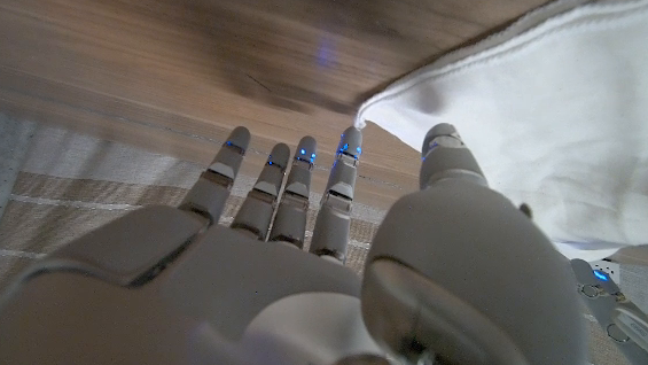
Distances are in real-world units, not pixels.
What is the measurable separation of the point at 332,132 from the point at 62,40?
206 mm

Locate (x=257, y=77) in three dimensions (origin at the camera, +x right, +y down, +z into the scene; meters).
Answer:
(-0.044, -0.064, 0.166)

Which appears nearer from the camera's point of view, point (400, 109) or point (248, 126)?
point (400, 109)

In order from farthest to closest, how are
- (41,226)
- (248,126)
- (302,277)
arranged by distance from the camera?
(41,226) → (248,126) → (302,277)

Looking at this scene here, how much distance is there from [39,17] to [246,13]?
0.479 feet

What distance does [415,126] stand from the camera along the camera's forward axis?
0.17m

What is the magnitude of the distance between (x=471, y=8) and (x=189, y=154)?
52.6cm

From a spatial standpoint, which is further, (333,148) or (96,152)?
(96,152)

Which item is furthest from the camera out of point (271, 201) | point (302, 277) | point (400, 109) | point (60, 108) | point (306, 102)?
point (60, 108)

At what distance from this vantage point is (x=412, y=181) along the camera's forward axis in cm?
33.6

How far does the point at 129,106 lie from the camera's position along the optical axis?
0.29 metres

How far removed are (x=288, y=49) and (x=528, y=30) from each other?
102 mm

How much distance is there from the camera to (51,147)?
56.6cm

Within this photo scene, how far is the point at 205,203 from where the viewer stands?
0.316 ft

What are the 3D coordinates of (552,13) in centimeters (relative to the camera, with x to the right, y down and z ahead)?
(7.7, -5.3, 8.9)

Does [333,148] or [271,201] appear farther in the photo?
[333,148]

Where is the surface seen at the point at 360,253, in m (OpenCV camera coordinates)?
(0.088, 0.158, 0.622)

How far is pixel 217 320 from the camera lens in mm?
56

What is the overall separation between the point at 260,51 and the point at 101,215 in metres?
0.64

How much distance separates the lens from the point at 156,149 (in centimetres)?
54.6

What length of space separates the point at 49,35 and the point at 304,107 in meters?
0.18

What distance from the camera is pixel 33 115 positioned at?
0.47 metres

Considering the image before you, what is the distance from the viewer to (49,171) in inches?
22.01
